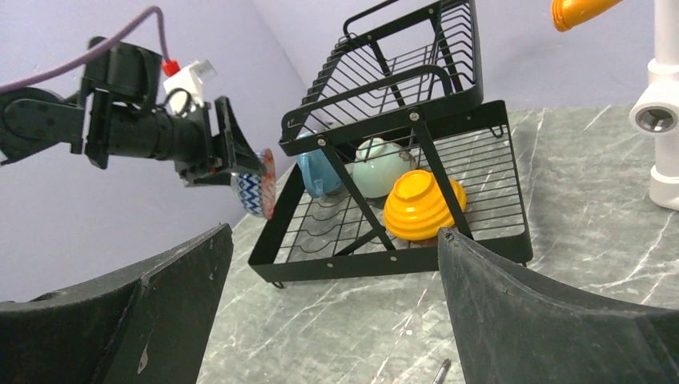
At what distance from the camera does the surface at (598,283) appear? Tell me briefly.
Answer:
0.357 m.
The surface at (59,116) — depth? Tell me briefly.
Answer:
0.315 m from the camera.
What's the length of the vector from the surface at (353,290) to the surface at (391,157)? Answer in a sentence.
Answer:
My estimate is 0.224 m.
distance from camera to the surface at (60,322)? Tell me briefly.
Answer:
About 0.061 m from the camera.
